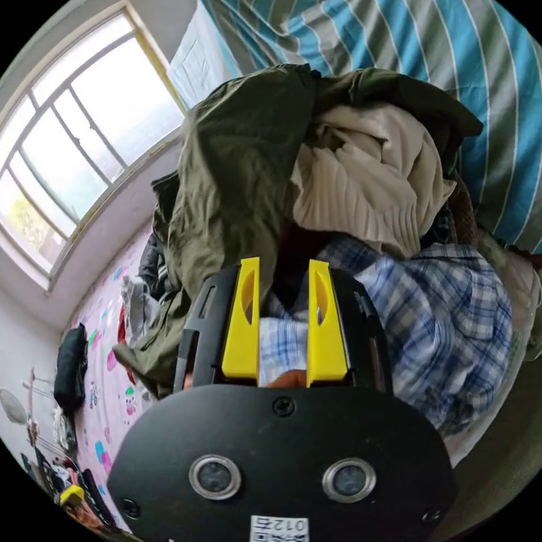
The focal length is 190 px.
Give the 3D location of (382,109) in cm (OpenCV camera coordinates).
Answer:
(21.6, -31.0, 24.3)

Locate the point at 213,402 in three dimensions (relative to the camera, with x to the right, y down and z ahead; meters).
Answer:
(-0.017, 0.039, 0.047)

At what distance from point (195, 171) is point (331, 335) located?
0.331 m

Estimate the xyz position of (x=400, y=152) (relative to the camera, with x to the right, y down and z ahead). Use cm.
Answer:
(22.5, -20.2, 24.1)

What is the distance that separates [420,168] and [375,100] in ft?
0.588

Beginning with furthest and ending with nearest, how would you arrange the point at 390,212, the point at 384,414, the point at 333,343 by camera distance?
the point at 390,212, the point at 333,343, the point at 384,414

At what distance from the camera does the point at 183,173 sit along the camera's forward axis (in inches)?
12.22

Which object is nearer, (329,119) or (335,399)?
(335,399)

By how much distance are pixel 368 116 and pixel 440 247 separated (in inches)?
12.54

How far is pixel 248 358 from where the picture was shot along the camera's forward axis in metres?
0.066

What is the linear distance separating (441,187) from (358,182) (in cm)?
20.0

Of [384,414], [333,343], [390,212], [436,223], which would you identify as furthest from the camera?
[436,223]

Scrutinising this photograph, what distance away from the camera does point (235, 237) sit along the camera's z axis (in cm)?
28.6

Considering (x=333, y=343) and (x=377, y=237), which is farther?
(x=377, y=237)

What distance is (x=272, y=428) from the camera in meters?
0.041

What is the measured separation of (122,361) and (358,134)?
0.745m

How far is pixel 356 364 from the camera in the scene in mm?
61

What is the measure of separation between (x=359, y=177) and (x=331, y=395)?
11.96 inches

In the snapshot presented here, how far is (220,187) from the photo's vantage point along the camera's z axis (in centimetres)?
26.3

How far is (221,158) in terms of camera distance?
25.4 centimetres

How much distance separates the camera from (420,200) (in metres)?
0.273

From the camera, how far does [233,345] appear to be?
6.9 centimetres

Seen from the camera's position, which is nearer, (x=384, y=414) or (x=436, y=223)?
(x=384, y=414)
